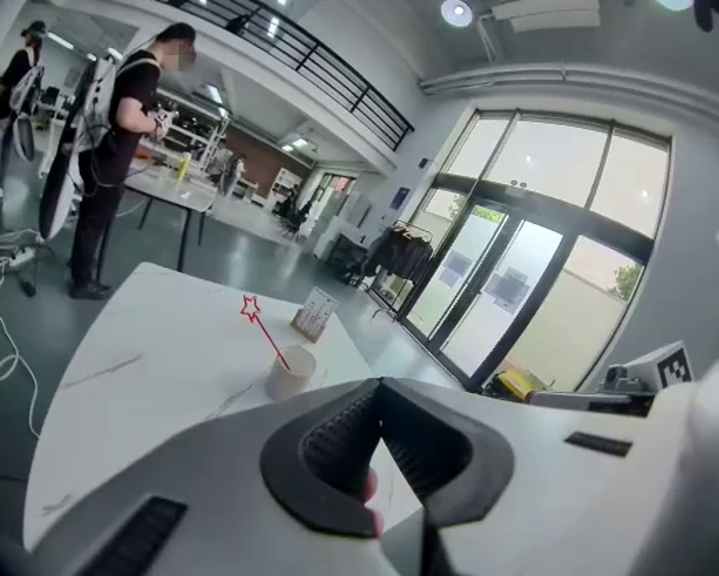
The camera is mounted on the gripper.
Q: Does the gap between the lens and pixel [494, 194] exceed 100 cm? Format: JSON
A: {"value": true}
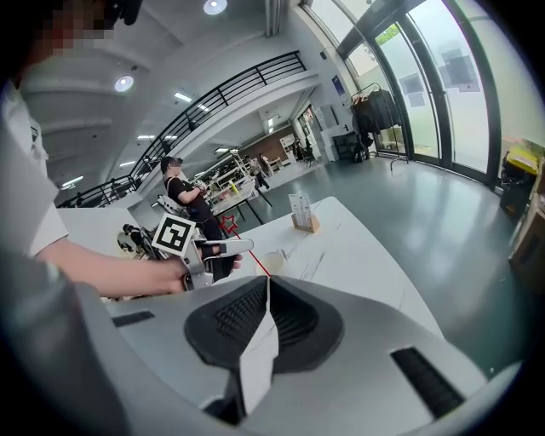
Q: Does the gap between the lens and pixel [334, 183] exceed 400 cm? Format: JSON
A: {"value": false}
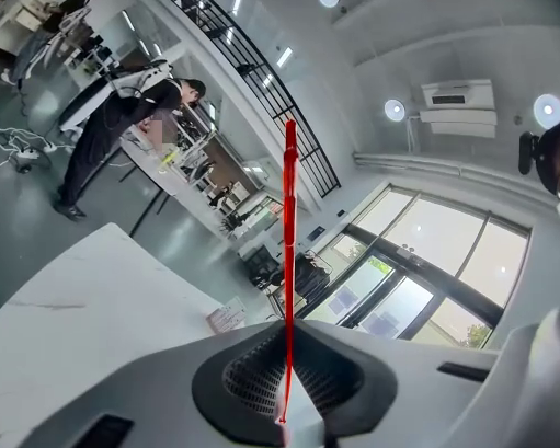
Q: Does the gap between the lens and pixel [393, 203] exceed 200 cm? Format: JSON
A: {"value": true}
